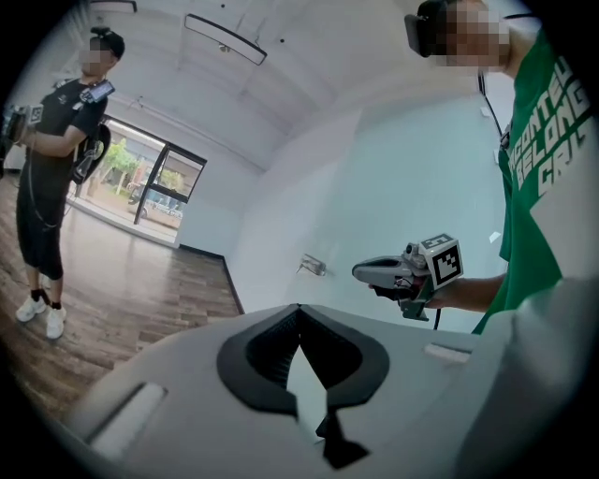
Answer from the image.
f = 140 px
Input: So how far is the handle at pixel (x=314, y=266) from pixel (x=198, y=192)?
Output: It comes to 2.47 m.
Input: How far do you reckon pixel (x=197, y=216) is from pixel (x=260, y=133)?
Output: approx 1.94 m
Input: depth from camera for pixel (x=197, y=216)
Output: It's roughly 2.18 m from the lens.
Input: Depth reading at the handle at pixel (x=314, y=266)?
Output: The depth is 0.73 m.
Input: What's the distance from my viewpoint to pixel (x=260, y=133)?
Output: Estimated at 2.29 m.
Input: If you measured from the camera, would pixel (x=198, y=192) or pixel (x=240, y=310) be closer?
Output: Pixel (x=240, y=310).
Input: Which is the more faraway one, pixel (x=236, y=254) or pixel (x=373, y=146)?
Output: It would be pixel (x=236, y=254).
Input: In the actual world, pixel (x=373, y=146) is how far from pixel (x=236, y=254)?
Output: Roughly 2.15 m.
